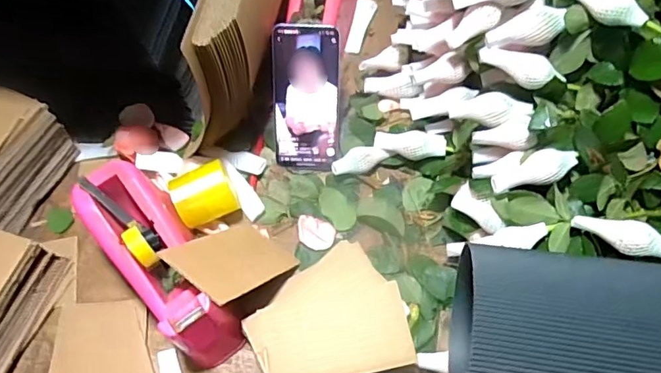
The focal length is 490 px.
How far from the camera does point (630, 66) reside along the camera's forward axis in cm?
46.6

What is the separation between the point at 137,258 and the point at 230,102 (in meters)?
0.178

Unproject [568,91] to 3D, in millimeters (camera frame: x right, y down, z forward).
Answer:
(241, -96, 495)

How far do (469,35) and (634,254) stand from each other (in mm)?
259

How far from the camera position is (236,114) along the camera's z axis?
1.748ft

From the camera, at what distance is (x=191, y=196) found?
0.528 m

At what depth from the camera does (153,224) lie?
18.83 inches

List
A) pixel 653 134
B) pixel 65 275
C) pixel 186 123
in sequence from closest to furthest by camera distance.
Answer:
pixel 653 134, pixel 65 275, pixel 186 123

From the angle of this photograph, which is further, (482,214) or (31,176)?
(31,176)

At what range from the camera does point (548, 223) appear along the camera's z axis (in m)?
0.454

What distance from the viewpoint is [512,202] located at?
46.1cm

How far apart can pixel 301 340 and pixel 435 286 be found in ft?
0.487

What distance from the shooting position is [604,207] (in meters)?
0.448

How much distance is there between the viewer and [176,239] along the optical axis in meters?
0.483

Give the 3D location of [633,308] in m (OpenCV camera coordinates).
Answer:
(0.196, 0.079, 0.312)

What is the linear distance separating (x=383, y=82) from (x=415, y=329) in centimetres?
30.3

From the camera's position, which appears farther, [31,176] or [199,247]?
[31,176]

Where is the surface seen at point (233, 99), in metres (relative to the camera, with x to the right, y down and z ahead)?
(-0.099, -0.089, 0.509)

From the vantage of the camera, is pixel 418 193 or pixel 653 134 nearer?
pixel 653 134

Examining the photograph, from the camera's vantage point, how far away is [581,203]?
0.474 m

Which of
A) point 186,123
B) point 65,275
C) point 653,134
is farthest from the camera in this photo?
point 186,123

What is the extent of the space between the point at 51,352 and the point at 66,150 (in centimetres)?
23.1

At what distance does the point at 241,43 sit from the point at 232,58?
0.017m
